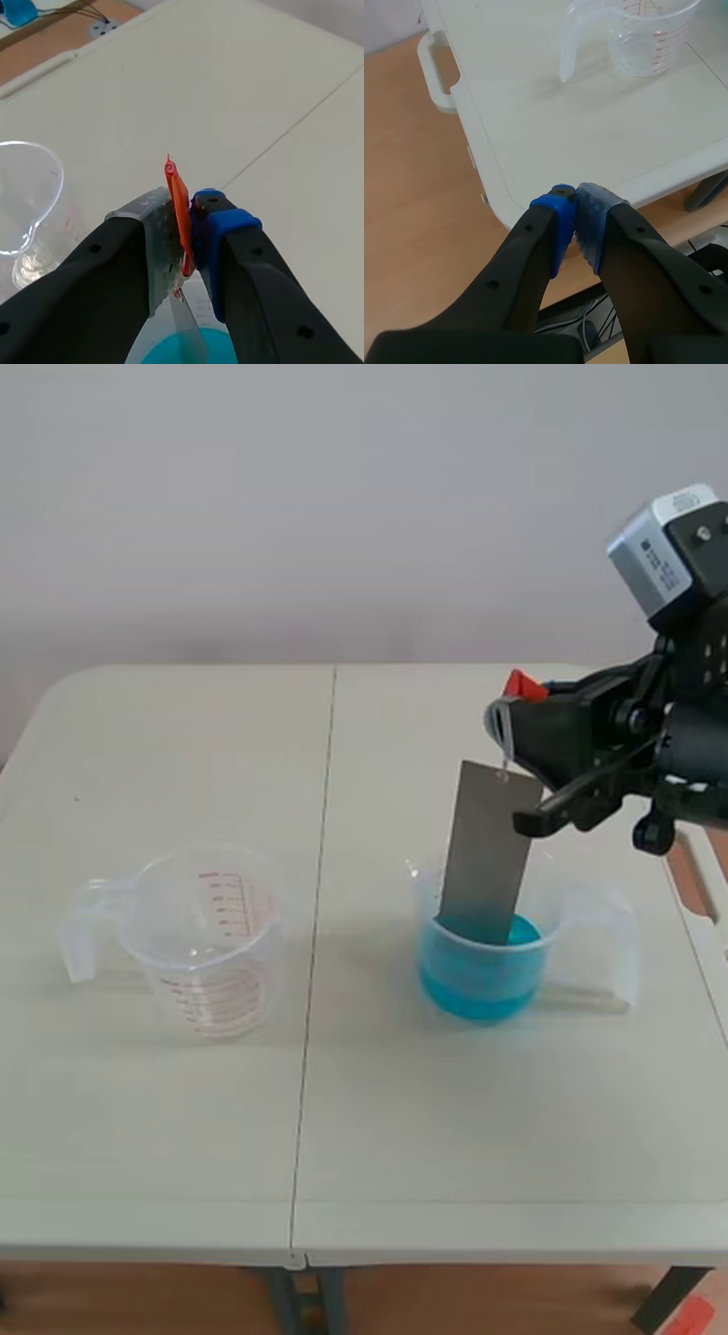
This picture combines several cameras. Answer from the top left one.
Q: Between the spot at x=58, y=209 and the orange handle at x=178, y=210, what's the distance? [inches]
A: 6.4 in
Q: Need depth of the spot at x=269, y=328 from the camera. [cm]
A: 6.5 cm
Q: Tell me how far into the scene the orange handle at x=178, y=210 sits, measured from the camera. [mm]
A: 118 mm
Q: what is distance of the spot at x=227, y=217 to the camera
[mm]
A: 104 mm
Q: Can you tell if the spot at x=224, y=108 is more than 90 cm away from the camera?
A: no
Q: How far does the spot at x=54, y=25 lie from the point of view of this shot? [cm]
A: 97.1 cm
